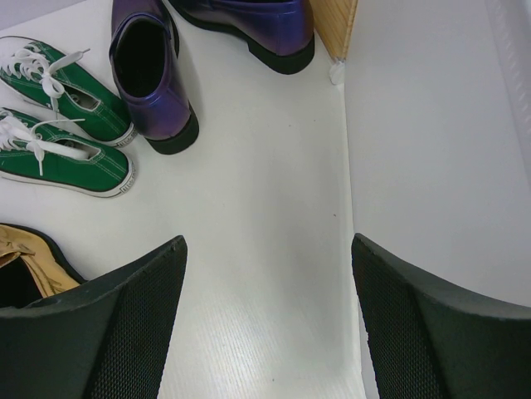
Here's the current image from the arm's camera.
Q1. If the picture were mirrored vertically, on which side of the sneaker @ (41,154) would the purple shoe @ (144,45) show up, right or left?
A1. Right

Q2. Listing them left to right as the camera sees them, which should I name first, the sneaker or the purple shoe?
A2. The sneaker

